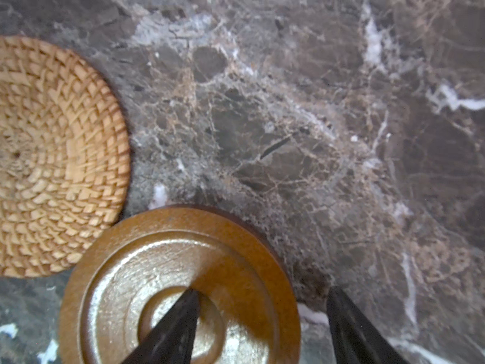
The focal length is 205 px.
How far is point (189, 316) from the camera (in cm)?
8.1
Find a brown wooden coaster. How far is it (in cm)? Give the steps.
Pixel: (130, 283)
Edges: (67, 284), (290, 284)
Apparent span = 290 - 67 = 223 px
Real span ≈ 9.8 cm
Distance from the camera = focal length · real span / apparent span = 205 · 9.8 / 223 = 9.0 cm
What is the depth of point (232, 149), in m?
0.098
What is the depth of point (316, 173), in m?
0.098
